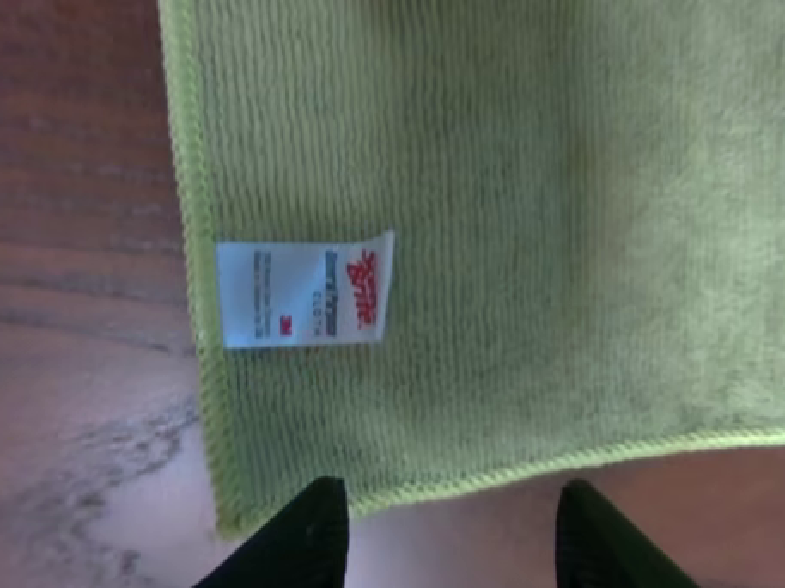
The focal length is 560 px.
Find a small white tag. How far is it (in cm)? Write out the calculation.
Pixel: (303, 291)
Edges: (220, 297), (388, 287)
Apparent size = sqrt((388 - 220)^2 + (297 - 287)^2) = 168 px
Physical size: about 3.3 cm
Distance = focal length * physical size / apparent size = 560 * 3.3 / 168 = 11.0 cm
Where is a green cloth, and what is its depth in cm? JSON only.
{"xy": [674, 179], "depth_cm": 12.8}
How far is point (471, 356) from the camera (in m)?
0.12
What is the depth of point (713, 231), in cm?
13.1
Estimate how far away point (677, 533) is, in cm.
14.5
